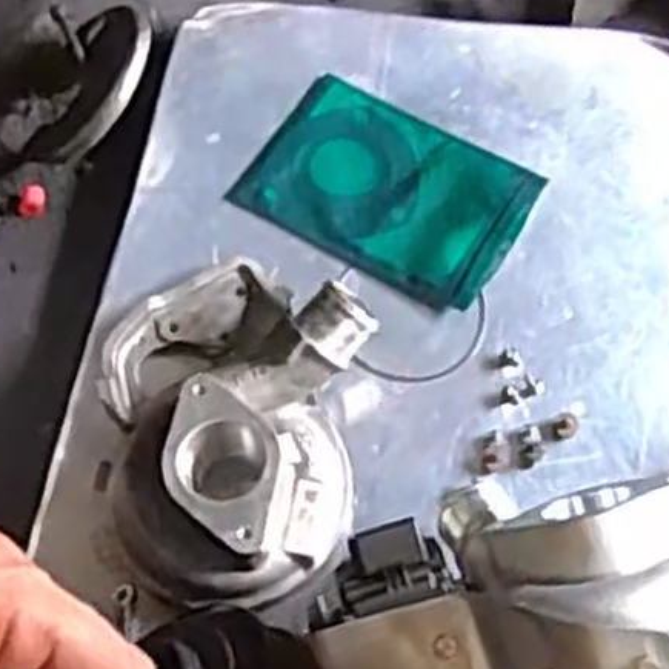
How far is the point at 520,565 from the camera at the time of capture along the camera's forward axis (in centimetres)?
56.5

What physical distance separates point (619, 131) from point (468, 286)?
0.566ft

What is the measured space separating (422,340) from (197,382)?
0.536 ft

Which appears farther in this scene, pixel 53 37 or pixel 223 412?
pixel 53 37

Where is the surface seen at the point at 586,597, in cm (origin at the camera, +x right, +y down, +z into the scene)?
(11.0, 11.4, 53.0)

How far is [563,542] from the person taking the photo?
0.556 m

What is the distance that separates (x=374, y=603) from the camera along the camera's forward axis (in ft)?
1.859

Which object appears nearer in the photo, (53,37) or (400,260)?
(400,260)

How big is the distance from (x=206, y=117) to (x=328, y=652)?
1.406 feet

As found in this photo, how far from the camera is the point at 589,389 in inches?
29.82

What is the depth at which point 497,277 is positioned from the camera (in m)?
0.791

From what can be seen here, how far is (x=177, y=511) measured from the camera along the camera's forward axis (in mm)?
670

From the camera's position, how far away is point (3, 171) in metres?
0.879

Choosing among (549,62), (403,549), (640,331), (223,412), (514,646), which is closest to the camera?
(514,646)

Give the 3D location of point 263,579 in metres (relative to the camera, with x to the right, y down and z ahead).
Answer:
(-0.037, 0.132, 0.681)

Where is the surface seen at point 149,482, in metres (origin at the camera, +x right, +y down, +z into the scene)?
(-0.100, 0.080, 0.685)

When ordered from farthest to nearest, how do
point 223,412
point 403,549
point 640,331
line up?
1. point 640,331
2. point 223,412
3. point 403,549

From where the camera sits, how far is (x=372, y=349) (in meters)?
0.783

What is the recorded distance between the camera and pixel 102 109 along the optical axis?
81.8 centimetres

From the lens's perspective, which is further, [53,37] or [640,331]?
[53,37]

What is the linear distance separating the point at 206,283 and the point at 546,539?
1.022 ft

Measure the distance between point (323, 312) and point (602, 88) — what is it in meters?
0.297

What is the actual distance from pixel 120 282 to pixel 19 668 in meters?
0.513
